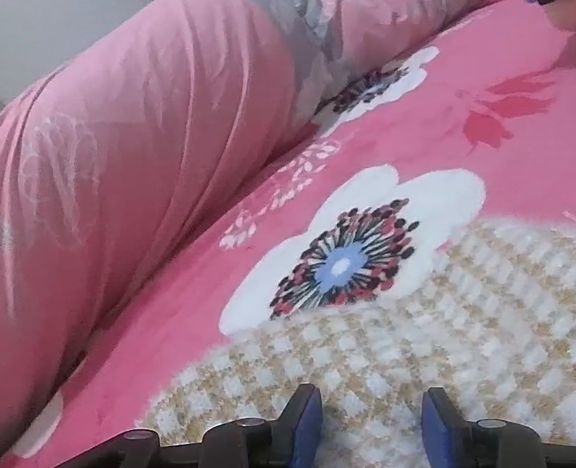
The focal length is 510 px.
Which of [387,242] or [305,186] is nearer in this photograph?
[387,242]

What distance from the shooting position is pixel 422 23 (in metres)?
0.76

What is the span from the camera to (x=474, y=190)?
0.34 m

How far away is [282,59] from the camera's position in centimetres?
64.5

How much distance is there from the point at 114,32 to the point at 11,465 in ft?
1.77

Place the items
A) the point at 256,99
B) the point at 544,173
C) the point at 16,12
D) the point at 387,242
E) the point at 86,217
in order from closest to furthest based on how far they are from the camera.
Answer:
the point at 544,173
the point at 387,242
the point at 86,217
the point at 256,99
the point at 16,12

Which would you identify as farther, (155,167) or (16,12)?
(16,12)

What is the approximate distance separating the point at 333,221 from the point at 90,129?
0.29 metres

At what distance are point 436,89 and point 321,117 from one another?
21.6 cm

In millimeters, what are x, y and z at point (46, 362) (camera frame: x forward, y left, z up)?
(534, 285, -139)

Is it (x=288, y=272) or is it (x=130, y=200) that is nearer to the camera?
(x=288, y=272)

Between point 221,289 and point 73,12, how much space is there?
231.7 cm

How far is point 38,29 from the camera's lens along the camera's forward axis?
2167 mm

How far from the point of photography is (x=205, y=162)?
59.8cm

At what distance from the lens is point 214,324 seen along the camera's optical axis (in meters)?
0.43

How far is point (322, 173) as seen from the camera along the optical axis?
54.4 centimetres

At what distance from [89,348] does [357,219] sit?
0.37m

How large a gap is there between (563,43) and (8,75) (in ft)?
8.04

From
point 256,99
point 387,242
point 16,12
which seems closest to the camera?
point 387,242

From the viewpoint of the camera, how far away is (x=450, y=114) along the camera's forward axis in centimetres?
46.8

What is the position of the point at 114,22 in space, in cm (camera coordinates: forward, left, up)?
(227.4, 87.8, 103.9)

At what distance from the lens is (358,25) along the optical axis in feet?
2.38

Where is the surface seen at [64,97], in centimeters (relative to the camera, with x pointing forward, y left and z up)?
(52.5, 25.4, 15.5)
